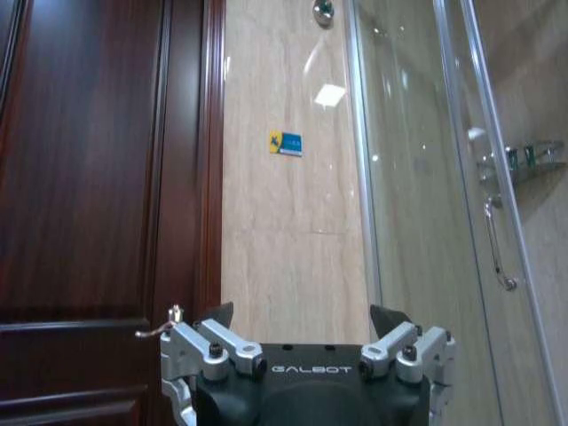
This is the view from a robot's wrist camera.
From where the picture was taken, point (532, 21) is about 132.7 cm away.
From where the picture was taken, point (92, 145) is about 86.8 cm away.
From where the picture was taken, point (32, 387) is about 70.3 cm away.
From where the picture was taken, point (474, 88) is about 70.3 cm away.
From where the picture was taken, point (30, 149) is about 80.9 cm away.
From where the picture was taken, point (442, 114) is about 77.3 cm away.
